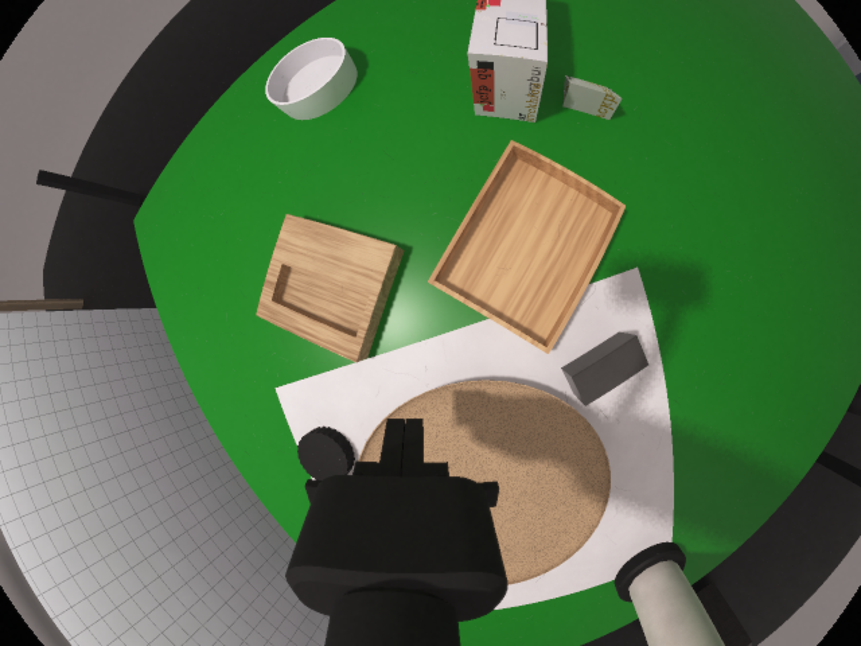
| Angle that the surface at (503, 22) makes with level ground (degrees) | 0 deg |
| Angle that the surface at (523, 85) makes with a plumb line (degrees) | 0 deg |
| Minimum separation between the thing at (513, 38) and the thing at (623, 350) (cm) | 19.6 cm |
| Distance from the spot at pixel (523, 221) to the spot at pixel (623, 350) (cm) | 12.6 cm |
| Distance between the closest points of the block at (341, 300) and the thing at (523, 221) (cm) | 3.3 cm |
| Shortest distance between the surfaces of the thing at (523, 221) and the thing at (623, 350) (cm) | 2.1 cm |
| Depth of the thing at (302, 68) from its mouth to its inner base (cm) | 3.0 cm |
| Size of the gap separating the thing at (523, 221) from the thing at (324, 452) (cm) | 16.3 cm |
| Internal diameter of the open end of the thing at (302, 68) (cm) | 9.1 cm |
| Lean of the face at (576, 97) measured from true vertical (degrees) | 0 deg |
